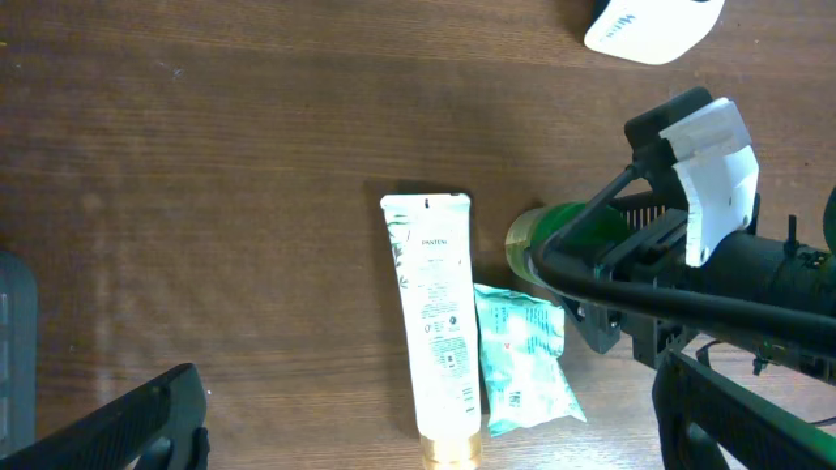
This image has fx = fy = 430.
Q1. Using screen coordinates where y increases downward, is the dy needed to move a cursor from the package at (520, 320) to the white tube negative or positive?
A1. negative

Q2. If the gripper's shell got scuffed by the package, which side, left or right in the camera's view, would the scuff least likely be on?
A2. left

